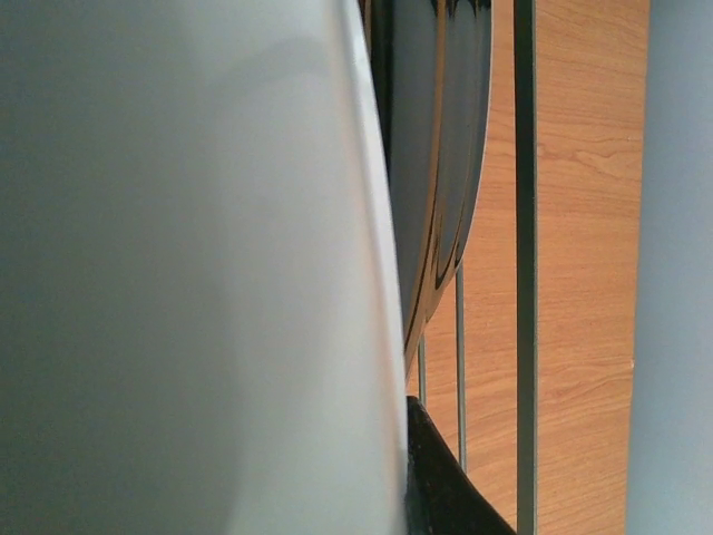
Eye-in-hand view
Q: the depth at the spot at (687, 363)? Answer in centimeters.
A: 40 centimeters
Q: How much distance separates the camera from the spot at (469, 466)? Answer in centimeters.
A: 32 centimeters
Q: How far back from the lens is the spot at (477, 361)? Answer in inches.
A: 12 inches
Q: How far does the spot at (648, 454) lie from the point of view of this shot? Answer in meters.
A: 0.43 meters
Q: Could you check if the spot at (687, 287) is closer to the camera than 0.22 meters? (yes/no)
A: No
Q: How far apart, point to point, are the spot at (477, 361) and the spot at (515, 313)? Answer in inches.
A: 2 inches
